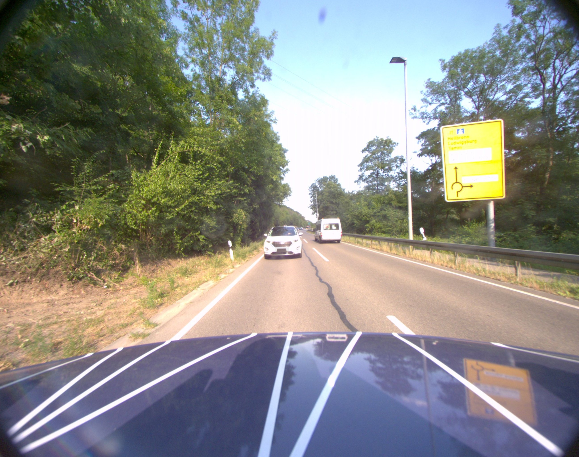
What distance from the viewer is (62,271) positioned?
4475 mm

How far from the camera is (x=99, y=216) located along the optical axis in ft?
16.5

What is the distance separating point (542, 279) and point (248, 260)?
10.9 meters

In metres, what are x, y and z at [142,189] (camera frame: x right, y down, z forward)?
(-4.20, -1.16, 5.77)

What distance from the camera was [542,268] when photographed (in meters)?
4.73

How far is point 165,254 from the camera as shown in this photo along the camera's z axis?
775 centimetres

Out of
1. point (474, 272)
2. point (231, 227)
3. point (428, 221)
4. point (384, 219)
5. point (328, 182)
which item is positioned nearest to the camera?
point (474, 272)

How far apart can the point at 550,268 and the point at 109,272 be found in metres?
11.2

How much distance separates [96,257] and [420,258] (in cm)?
1210

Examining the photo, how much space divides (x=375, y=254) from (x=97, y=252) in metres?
12.1

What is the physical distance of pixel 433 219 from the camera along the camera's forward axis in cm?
3254

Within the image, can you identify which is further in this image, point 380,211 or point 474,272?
point 380,211

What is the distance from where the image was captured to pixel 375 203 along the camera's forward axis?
2674 cm

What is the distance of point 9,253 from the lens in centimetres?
424

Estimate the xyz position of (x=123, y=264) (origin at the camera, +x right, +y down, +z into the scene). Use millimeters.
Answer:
(-5020, 1022, 6105)

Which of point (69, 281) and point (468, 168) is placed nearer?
point (69, 281)

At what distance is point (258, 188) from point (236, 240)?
6.65 m

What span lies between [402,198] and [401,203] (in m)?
0.91

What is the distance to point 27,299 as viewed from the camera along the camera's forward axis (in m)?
4.06

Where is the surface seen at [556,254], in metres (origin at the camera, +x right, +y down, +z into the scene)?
(9.75, 0.86, 7.45)

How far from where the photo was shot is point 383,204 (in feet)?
87.0

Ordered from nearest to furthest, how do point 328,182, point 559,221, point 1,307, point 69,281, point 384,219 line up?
1. point 1,307
2. point 69,281
3. point 559,221
4. point 384,219
5. point 328,182

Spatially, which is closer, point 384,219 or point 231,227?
point 231,227
